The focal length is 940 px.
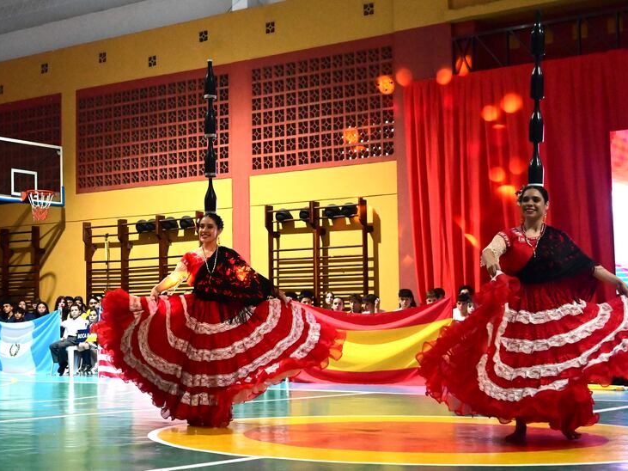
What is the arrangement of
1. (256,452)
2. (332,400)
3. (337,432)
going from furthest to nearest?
(332,400) > (337,432) > (256,452)

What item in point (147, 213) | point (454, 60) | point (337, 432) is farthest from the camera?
point (147, 213)

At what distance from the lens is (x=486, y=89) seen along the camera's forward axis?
1154cm

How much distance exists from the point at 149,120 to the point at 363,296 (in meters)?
5.22

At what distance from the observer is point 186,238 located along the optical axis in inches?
580

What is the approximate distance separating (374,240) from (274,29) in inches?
142

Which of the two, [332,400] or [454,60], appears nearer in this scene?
[332,400]

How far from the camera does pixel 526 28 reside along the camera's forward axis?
11835 mm

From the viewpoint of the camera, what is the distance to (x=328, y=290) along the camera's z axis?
13242 millimetres

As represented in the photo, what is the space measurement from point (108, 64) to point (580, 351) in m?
12.6

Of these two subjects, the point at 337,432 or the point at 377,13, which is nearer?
the point at 337,432

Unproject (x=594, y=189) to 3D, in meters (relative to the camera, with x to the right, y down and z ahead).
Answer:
(3.20, -0.52, 10.72)

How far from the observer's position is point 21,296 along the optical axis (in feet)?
54.1

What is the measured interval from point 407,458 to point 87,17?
1377 cm

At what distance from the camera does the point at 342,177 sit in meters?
13.2

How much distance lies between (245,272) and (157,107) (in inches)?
383

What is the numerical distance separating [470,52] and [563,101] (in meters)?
1.64

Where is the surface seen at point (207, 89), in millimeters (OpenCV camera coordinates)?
(-813, -1112, 7180)

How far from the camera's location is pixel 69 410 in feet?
24.1

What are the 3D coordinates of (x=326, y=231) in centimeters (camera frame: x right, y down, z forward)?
(18, -5, 1331)

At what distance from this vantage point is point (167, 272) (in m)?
14.8

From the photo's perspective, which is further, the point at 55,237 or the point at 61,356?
the point at 55,237

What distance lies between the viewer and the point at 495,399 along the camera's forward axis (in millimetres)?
4687
